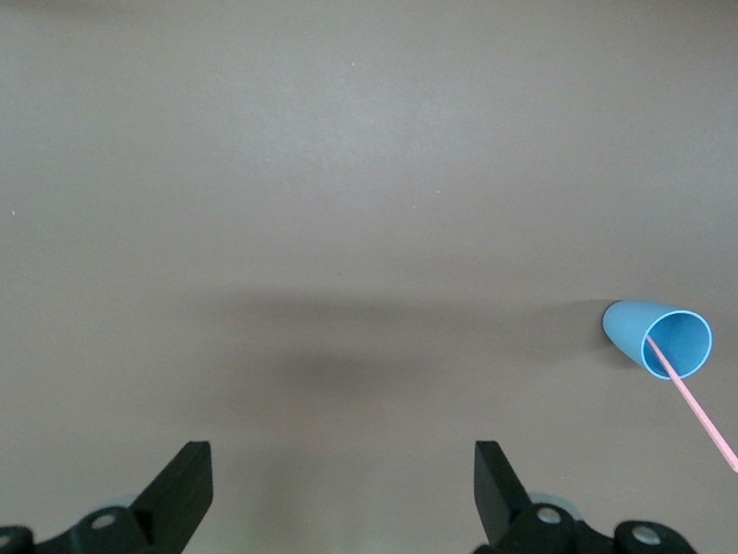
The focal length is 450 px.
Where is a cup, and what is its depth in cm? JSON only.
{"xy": [663, 339], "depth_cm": 53.4}
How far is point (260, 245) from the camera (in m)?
0.539
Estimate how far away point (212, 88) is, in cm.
50.4
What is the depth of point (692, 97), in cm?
52.1
